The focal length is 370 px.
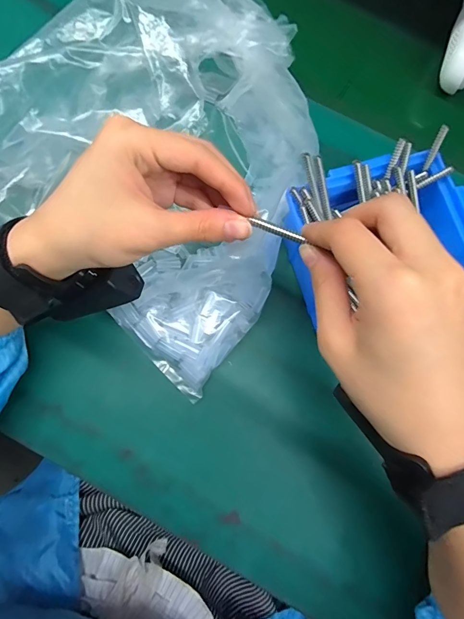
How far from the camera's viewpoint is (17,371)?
0.27m

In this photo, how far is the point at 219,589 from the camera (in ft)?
1.31

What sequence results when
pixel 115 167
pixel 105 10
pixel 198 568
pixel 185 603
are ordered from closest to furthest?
pixel 115 167 < pixel 105 10 < pixel 185 603 < pixel 198 568

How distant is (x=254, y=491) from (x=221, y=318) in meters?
0.14

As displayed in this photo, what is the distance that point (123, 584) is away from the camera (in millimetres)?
354

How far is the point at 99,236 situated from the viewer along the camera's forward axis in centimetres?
18.9

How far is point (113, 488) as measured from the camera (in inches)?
10.99

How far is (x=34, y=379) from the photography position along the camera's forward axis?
295 millimetres

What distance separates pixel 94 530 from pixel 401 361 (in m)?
0.41

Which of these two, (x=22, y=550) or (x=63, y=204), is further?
(x=22, y=550)

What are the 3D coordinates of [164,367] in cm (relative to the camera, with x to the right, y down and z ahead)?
(-5.3, 4.6, 28.6)

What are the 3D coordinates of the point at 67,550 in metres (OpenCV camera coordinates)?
(-0.166, 0.244, 0.369)

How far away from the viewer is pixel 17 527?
390 millimetres

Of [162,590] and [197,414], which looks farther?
[162,590]

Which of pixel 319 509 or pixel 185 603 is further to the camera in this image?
pixel 185 603

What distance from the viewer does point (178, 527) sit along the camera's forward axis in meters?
0.28

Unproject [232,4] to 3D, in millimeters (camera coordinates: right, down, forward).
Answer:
(0, -235, 282)

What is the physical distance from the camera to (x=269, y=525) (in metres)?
0.28

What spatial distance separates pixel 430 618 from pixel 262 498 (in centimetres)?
12.3

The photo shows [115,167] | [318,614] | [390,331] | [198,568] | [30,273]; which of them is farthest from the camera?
[198,568]

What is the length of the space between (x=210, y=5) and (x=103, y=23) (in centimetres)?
7.3

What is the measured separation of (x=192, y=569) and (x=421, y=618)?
10.13 inches

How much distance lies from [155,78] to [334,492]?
32.0cm
